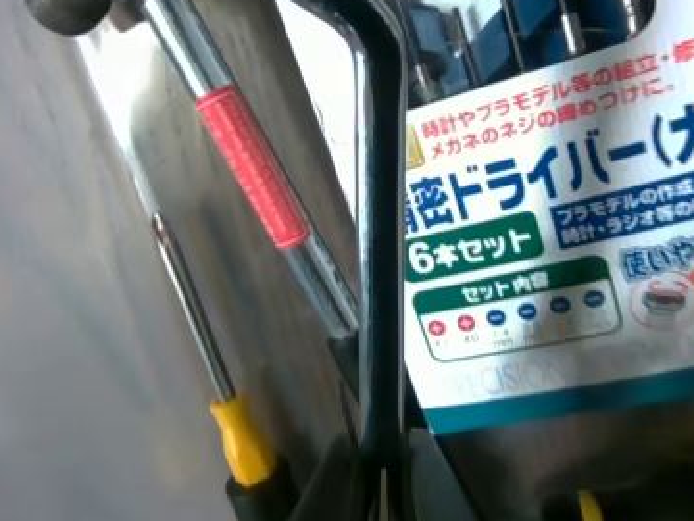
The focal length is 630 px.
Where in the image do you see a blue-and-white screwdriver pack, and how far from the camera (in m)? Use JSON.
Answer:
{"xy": [593, 198], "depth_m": 0.112}

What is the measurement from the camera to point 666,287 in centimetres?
11.4

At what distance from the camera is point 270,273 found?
16.5cm

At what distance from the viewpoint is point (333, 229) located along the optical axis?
15.2 cm

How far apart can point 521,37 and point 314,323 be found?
0.09 m

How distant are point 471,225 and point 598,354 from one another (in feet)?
0.12

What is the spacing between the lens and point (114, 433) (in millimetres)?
199

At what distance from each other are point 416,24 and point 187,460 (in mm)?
146

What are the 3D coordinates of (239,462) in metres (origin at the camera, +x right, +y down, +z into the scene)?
(-0.030, 0.056, 0.174)

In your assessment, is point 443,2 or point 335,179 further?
point 335,179

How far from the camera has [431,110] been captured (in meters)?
0.12

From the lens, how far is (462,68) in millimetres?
115

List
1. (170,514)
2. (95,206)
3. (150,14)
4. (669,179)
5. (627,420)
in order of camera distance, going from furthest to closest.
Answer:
(170,514)
(95,206)
(627,420)
(150,14)
(669,179)

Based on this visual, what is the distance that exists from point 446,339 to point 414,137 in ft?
0.14

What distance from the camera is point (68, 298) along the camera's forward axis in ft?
0.61

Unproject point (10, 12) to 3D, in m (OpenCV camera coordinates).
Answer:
(-0.084, -0.062, 0.159)

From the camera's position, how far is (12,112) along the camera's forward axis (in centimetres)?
16.9

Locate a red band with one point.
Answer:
(247, 139)

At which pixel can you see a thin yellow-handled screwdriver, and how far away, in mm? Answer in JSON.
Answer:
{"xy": [243, 439], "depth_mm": 174}

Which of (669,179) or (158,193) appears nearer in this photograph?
(669,179)
